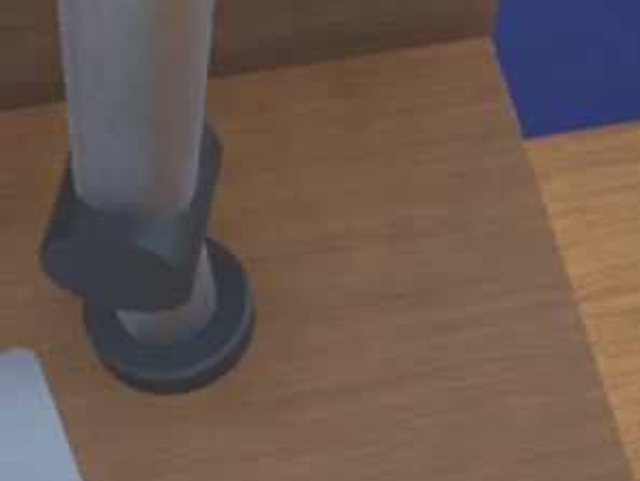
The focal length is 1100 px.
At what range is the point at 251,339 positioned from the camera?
0.821 meters

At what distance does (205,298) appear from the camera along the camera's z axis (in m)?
0.774

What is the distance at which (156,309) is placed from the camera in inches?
27.72

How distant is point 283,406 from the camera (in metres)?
0.798

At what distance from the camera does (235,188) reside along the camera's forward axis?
0.897 meters

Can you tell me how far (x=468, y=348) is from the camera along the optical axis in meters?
0.816

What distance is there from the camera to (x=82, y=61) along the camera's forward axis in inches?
20.87

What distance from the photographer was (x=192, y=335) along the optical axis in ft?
2.590
